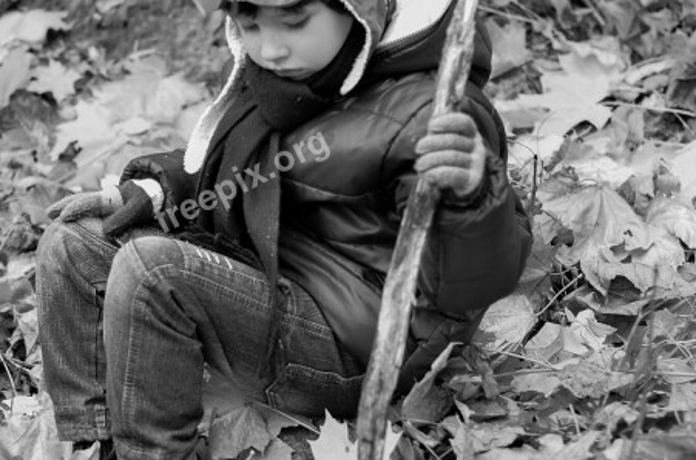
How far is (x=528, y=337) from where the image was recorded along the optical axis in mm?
2877

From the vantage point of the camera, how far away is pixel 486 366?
2.70 meters

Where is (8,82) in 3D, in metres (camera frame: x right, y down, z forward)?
(-1.18, -0.51, 3.92)

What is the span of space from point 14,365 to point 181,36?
4.69ft

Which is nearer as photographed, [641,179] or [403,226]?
[403,226]

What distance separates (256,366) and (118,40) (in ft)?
6.48

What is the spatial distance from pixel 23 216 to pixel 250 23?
156cm

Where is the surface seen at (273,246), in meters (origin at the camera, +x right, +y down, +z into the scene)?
(-0.16, 0.03, 2.43)

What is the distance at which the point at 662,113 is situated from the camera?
3.52m

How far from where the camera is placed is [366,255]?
96.8 inches

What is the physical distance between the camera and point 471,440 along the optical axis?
2444 mm

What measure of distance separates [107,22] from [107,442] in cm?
196

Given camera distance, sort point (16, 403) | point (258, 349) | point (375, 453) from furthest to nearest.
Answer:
point (16, 403) → point (258, 349) → point (375, 453)

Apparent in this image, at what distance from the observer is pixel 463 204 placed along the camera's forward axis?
2.09 meters

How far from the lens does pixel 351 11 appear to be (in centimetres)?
227

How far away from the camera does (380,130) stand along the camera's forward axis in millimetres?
2322

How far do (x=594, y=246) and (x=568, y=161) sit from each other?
0.42 m

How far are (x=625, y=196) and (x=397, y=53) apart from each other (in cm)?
108

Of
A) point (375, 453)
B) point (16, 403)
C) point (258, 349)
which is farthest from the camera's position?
point (16, 403)

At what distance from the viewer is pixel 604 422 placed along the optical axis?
245 centimetres

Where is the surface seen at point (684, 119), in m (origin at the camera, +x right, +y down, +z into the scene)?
(1.00, -0.33, 3.50)

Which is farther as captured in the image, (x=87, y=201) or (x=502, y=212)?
(x=87, y=201)

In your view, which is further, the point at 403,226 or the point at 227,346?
the point at 227,346
